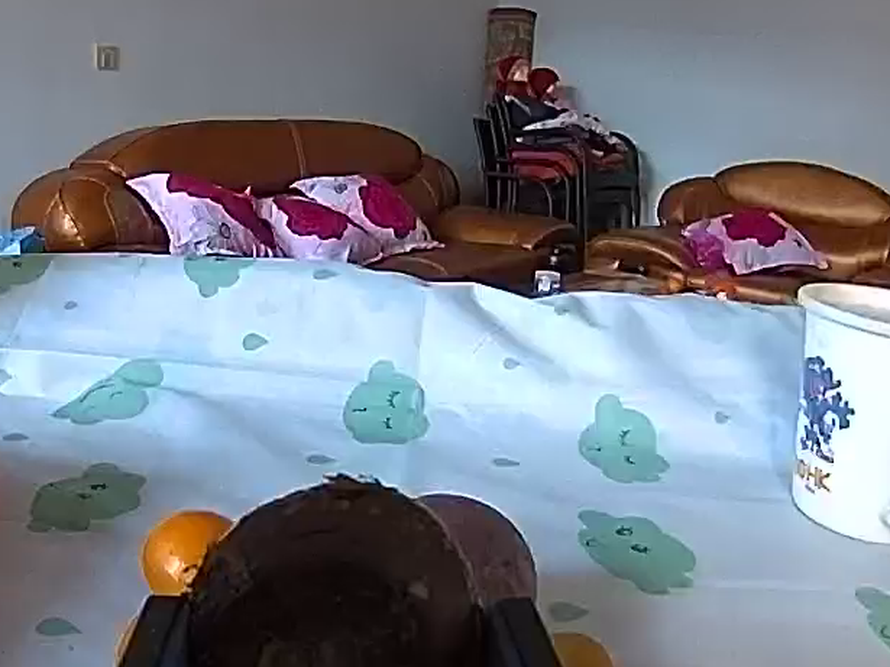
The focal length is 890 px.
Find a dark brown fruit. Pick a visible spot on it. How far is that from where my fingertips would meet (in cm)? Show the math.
Where the fingertips would meet: pixel (341, 637), depth ≈ 12.9 cm
Dark brown fruit: pixel (336, 627), depth ≈ 10.9 cm
Ahead = object depth − fingertip depth = 10.9 − 12.9 = -2.0 cm
Right of the fingertips ≈ -0.1 cm
Down from the fingertips ≈ -0.7 cm
Straight-line distance = √(ahead² + right² + down²) = √((-2.0)² + (-0.1)² + (-0.7)²) = 2.1 cm
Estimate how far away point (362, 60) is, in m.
3.83
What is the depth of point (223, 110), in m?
3.33
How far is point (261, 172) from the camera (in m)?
3.13
